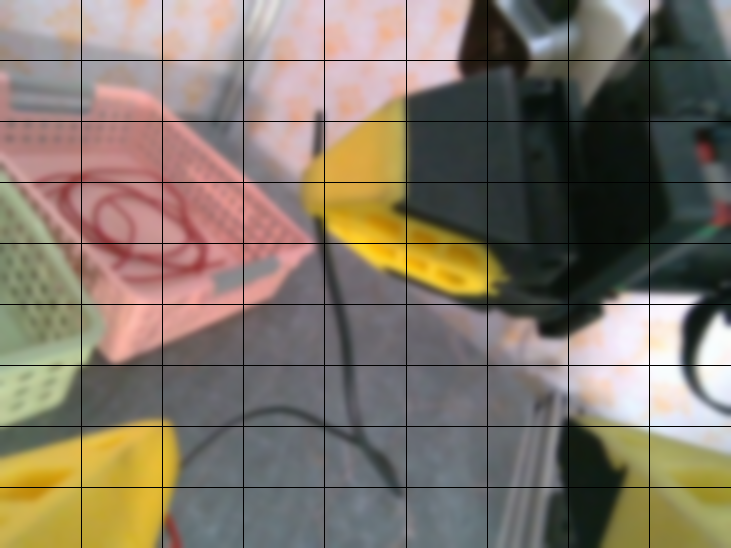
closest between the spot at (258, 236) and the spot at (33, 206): spot at (33, 206)
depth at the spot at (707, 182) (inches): 3.6
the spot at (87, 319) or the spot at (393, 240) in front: spot at (393, 240)
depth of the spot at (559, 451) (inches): 3.7
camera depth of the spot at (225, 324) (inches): 17.0
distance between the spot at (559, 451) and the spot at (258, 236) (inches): 17.0
